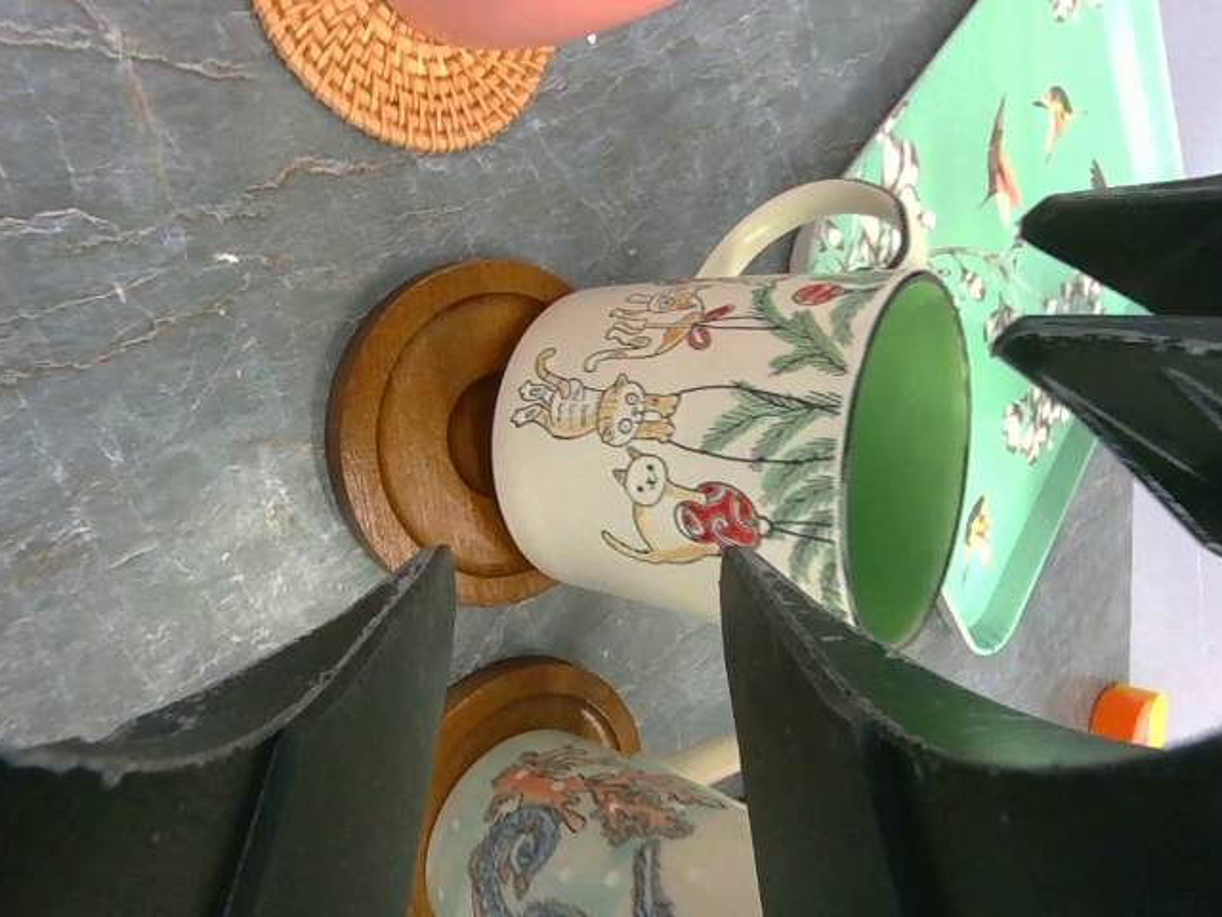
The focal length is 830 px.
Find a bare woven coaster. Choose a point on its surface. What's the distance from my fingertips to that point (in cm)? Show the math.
Where the fingertips would meet: at (586, 564), depth ≈ 14.9 cm
Bare woven coaster: at (424, 94), depth ≈ 23.9 cm
Forward = object depth − fingertip depth = 23.9 − 14.9 = 9.0 cm
Right of the fingertips ≈ -4.8 cm
Down from the fingertips ≈ -12.5 cm
Straight-line distance = √(forward² + right² + down²) = √(9.0² + (-4.8)² + (-12.5)²) = 16.1 cm
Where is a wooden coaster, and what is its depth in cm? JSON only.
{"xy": [434, 342], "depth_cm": 24.4}
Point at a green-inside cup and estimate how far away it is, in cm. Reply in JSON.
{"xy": [907, 438], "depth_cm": 23.1}
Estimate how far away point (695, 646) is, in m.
0.34
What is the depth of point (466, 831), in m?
0.24
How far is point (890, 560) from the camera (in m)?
0.23
